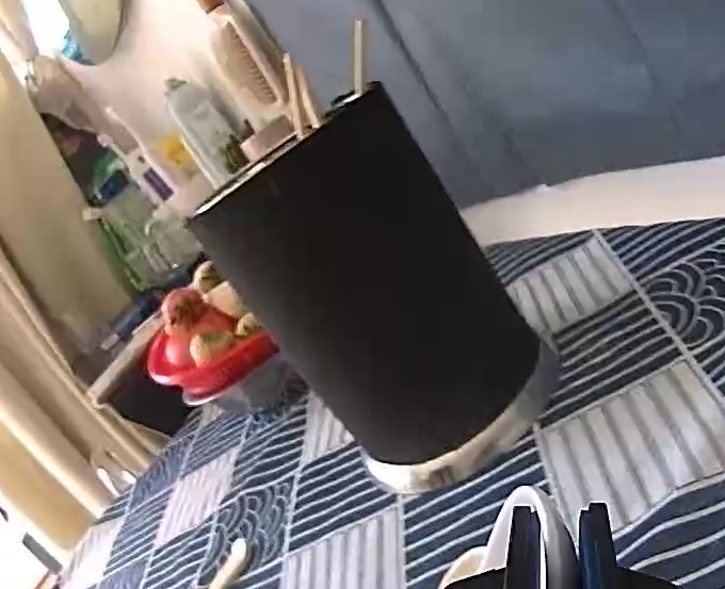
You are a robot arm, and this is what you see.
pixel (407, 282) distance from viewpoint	26.6 centimetres
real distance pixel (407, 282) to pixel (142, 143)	73.8 centimetres
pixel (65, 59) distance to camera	112.8 centimetres
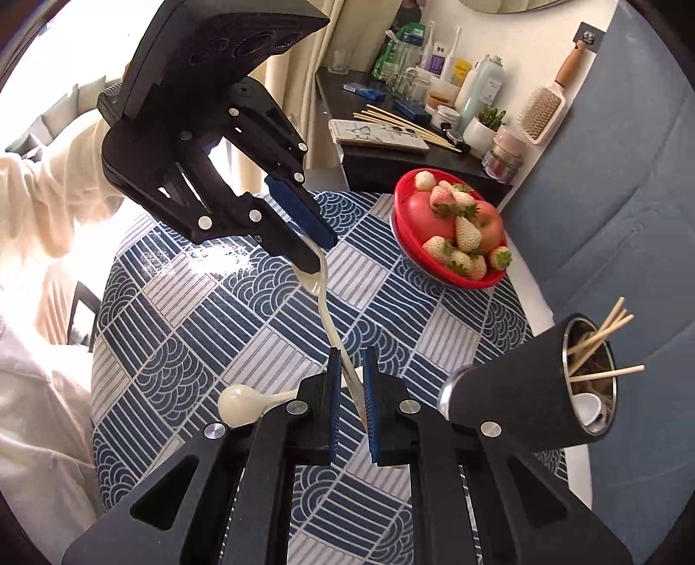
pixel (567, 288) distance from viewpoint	33.1 centimetres
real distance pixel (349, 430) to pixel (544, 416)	17.3 centimetres
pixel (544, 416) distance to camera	13.1 centimetres
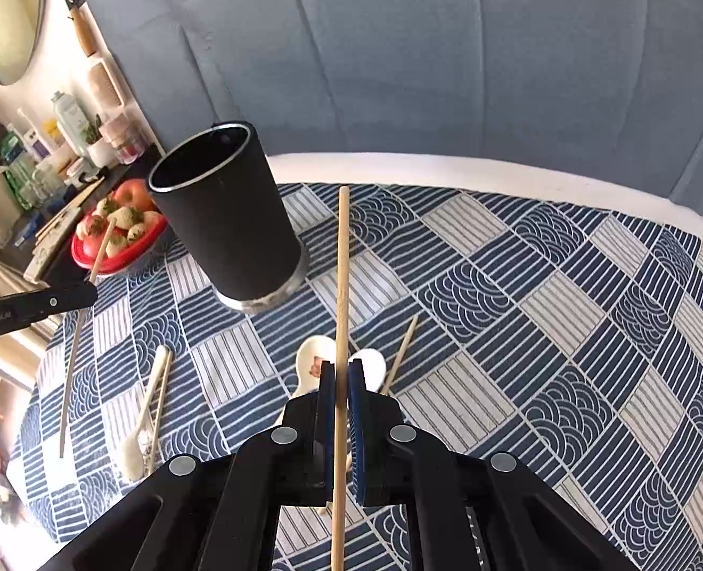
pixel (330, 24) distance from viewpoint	30.0 centimetres
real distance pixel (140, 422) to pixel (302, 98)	45.1 centimetres
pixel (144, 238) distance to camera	34.6 centimetres
